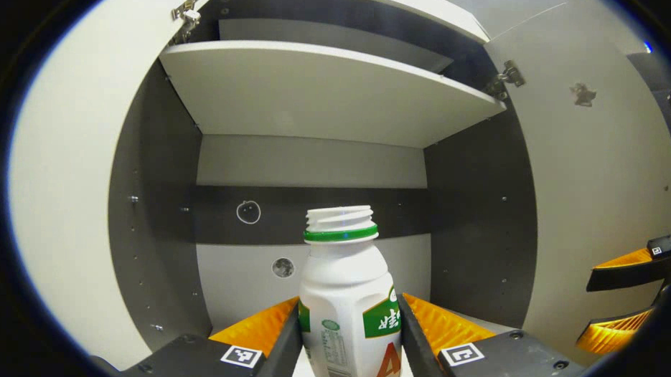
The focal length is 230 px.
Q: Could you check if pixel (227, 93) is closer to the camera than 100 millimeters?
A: No
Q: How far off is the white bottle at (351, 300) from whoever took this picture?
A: 94 millimeters
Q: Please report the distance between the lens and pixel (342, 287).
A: 97 millimeters
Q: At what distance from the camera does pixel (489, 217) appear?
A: 320 millimeters
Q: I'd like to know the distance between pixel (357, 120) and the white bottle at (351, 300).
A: 325 millimeters
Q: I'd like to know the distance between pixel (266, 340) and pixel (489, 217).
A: 377 millimeters
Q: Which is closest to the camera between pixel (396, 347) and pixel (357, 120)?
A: Pixel (396, 347)
